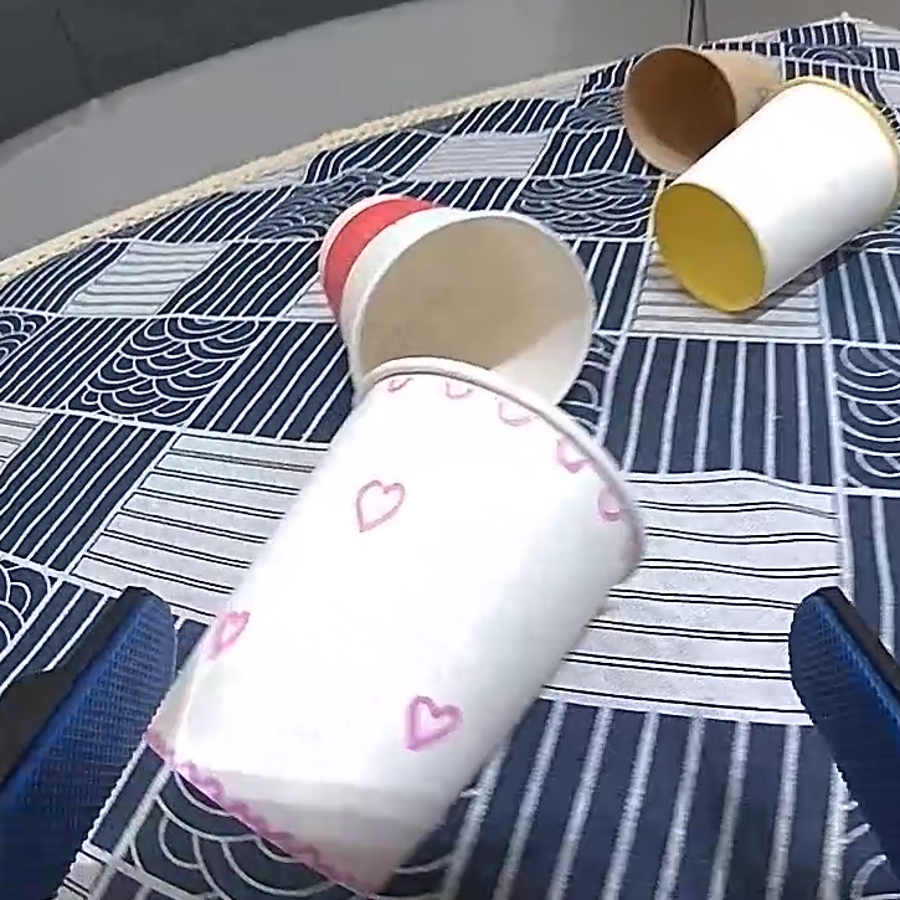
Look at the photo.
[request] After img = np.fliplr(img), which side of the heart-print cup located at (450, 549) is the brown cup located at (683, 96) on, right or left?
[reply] left
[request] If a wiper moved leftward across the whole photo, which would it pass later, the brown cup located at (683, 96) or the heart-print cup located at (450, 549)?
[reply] the heart-print cup
